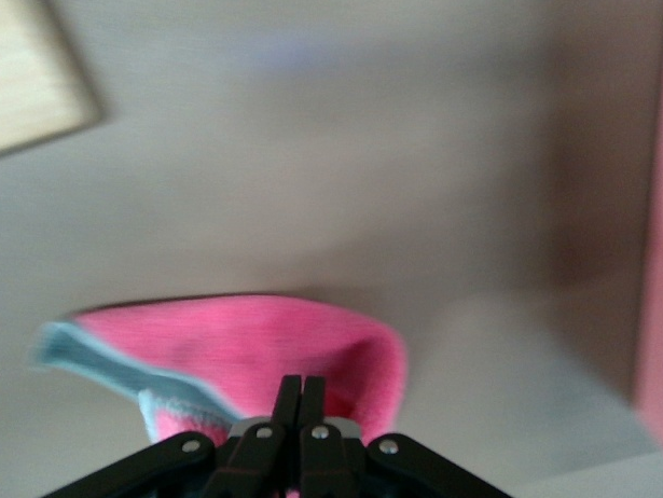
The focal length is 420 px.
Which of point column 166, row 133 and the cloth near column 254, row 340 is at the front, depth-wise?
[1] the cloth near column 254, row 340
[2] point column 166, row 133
2

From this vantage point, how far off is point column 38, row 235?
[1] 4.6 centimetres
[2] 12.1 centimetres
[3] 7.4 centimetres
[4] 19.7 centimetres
4

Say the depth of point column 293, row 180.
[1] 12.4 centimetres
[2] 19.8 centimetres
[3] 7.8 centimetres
2

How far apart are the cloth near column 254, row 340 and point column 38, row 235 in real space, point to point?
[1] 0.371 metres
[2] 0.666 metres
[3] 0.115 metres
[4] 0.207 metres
3

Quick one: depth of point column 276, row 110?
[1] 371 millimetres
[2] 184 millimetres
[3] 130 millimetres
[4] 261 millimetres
2

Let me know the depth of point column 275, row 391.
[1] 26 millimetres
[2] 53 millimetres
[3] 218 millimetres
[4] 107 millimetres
3

